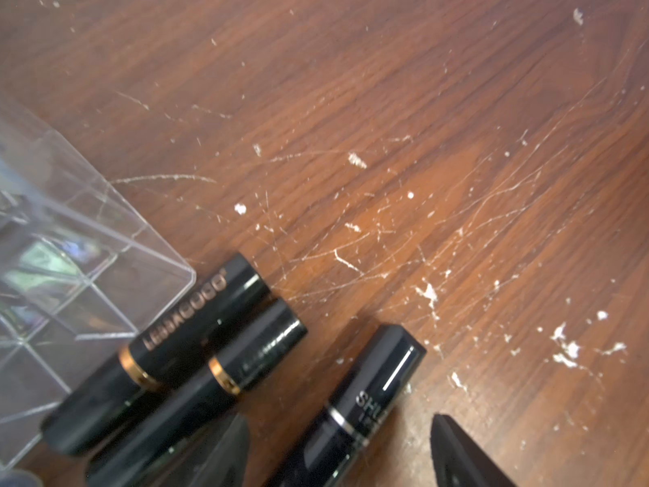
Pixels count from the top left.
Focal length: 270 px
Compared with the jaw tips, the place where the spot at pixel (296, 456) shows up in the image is lower.
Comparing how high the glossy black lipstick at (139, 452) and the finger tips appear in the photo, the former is lower.
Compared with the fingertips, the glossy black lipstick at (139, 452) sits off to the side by 6cm to the left.
